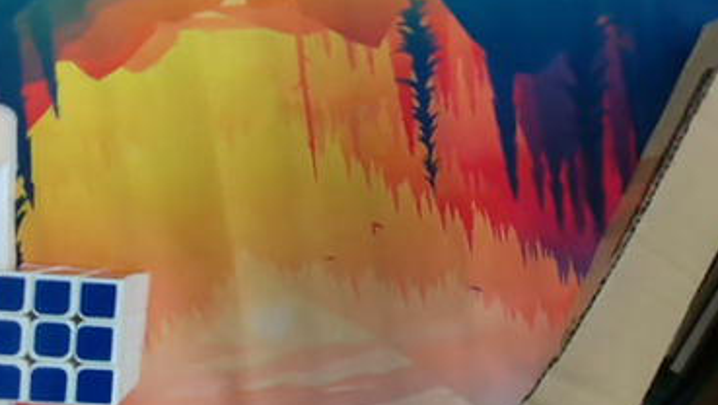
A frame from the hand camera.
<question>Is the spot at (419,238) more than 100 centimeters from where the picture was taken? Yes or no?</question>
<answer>no</answer>
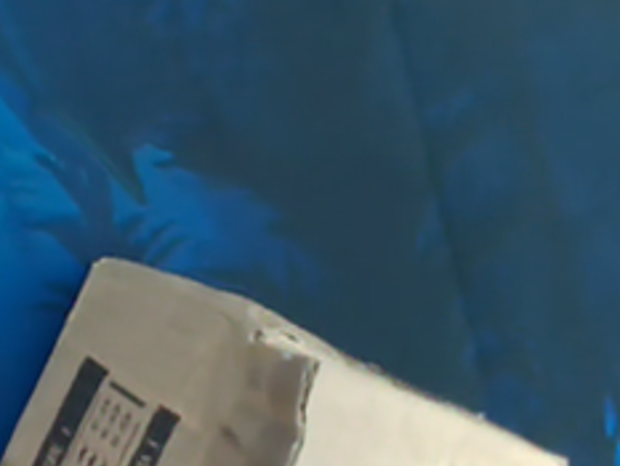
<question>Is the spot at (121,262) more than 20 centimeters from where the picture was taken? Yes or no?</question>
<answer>yes</answer>
